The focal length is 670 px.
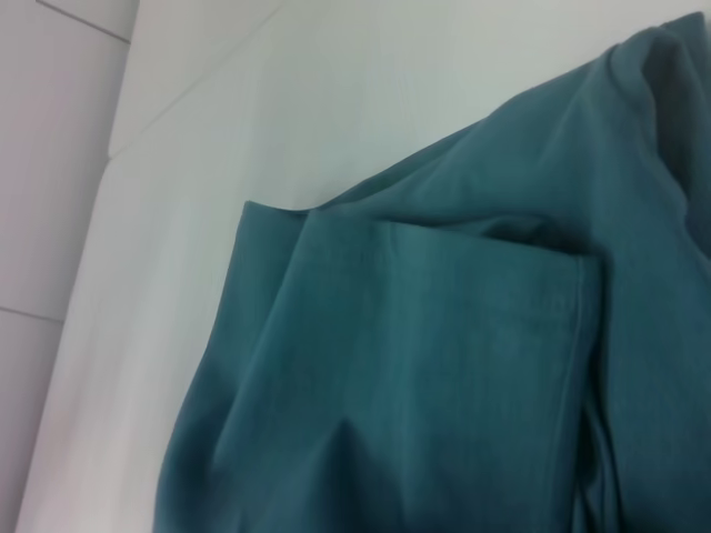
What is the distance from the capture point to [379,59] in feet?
1.271

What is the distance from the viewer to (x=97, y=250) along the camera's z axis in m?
0.796

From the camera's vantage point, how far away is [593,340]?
0.679ft

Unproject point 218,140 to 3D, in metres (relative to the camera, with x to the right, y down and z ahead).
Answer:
(-0.120, -0.108, 0.565)

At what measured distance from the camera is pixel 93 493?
1.991ft

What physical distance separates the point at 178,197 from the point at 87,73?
16.97 inches

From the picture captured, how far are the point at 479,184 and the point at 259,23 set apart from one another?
0.372 metres

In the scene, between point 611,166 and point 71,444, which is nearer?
point 611,166

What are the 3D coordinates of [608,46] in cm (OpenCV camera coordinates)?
(9.3, -8.4, 25.5)

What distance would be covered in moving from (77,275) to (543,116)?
73.9 centimetres

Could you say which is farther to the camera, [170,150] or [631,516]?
[170,150]

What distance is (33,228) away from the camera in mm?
884

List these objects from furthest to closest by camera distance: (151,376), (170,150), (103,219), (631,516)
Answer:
1. (103,219)
2. (170,150)
3. (151,376)
4. (631,516)

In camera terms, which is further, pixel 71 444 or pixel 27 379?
pixel 27 379

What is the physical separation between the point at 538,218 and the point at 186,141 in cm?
47.2

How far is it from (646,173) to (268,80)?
365 millimetres

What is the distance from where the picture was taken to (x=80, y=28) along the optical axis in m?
0.925

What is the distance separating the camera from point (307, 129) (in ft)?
1.438

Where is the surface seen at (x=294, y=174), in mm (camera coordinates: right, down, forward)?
(-43, -62, 437)

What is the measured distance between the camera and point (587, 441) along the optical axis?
0.682 feet

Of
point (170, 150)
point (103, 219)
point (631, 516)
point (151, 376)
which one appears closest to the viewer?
point (631, 516)

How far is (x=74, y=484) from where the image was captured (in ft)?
2.147

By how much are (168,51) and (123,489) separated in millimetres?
476
